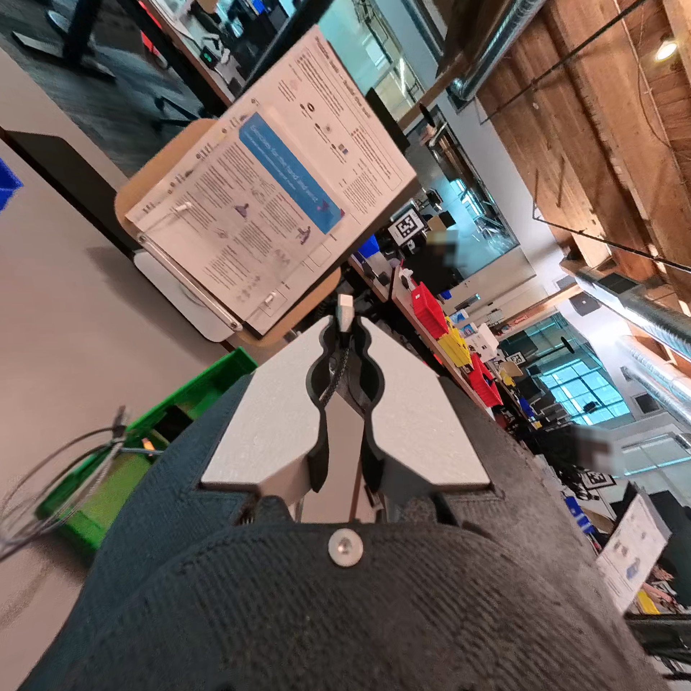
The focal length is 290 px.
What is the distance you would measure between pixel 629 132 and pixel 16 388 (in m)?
5.047

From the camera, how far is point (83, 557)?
1.029 feet

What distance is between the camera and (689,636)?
126.8 cm

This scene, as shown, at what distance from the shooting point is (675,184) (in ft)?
10.755

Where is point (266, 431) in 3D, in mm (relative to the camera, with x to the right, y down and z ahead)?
(-20, 22, 75)

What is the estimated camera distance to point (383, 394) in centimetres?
8.7

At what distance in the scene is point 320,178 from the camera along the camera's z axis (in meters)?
0.512

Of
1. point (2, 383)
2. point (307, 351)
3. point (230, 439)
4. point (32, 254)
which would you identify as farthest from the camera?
point (32, 254)

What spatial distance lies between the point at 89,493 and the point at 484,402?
2260 millimetres

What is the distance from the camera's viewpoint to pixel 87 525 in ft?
0.959

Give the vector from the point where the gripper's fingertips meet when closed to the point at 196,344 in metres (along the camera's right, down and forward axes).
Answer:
(-0.291, 0.012, 0.414)

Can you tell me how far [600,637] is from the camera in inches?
1.69

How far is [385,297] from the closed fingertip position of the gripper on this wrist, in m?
1.695

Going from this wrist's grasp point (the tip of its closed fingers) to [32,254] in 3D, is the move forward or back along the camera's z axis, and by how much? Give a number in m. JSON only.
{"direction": "forward", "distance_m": 0.275}

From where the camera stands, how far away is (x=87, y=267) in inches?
18.93

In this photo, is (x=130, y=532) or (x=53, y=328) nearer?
(x=130, y=532)

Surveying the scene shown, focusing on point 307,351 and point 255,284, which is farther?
point 255,284

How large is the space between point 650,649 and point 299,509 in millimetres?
2021

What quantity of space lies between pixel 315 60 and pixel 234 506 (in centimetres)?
66.1

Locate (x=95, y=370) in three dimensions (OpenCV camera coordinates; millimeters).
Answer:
(-356, 36, 413)

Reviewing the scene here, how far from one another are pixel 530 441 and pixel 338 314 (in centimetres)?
401.7

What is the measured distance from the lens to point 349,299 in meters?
0.138

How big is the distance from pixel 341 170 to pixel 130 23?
2.724 m

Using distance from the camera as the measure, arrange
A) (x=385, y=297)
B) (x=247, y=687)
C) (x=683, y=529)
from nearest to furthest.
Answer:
(x=247, y=687) → (x=385, y=297) → (x=683, y=529)

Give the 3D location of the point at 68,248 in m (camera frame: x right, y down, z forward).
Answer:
(-0.450, -0.158, 0.472)

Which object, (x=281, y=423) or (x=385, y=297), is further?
(x=385, y=297)

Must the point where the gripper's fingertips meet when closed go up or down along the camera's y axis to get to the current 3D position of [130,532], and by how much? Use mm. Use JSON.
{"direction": "down", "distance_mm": 50}
